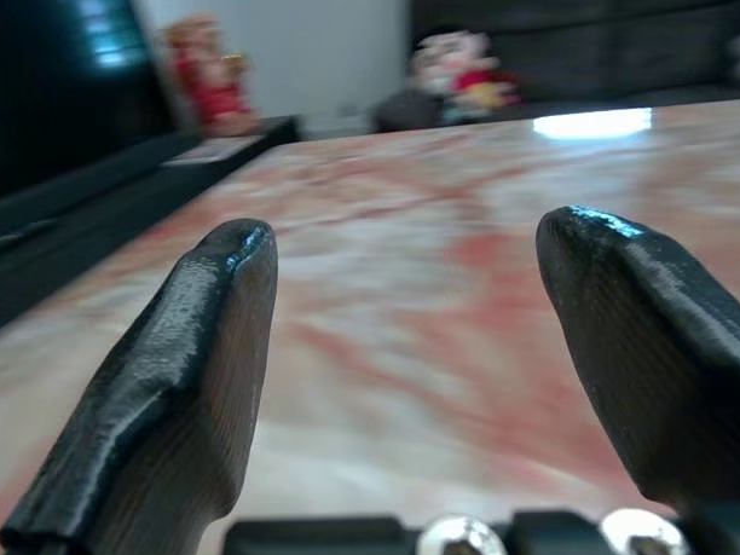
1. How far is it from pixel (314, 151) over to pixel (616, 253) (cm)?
76.4 cm
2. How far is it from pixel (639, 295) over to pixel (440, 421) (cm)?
18.4 cm
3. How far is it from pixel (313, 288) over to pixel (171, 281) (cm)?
29.8 cm
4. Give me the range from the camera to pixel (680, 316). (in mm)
61 mm
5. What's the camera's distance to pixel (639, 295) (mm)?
66 mm
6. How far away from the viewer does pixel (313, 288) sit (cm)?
36.6 cm
